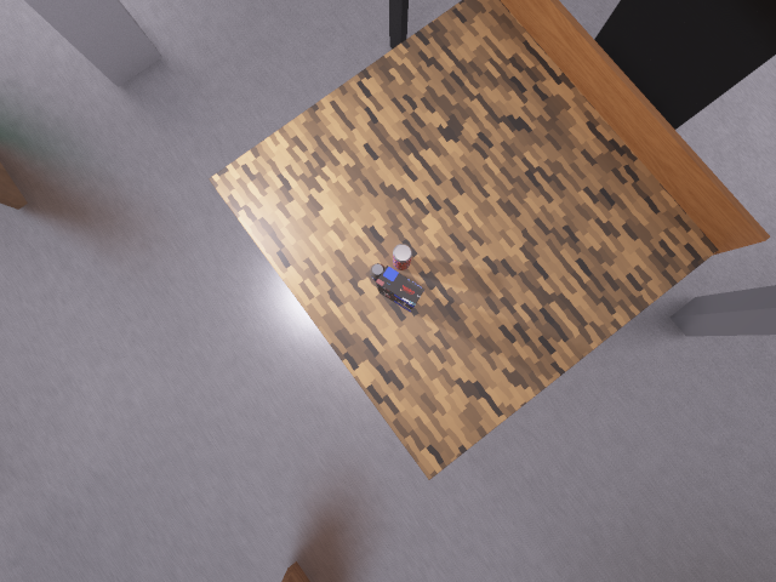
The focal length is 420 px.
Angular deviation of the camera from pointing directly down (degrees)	7°
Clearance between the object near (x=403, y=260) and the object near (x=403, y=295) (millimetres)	38 mm
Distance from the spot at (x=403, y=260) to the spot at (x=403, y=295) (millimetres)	136 mm
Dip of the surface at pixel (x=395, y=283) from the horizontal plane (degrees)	0°
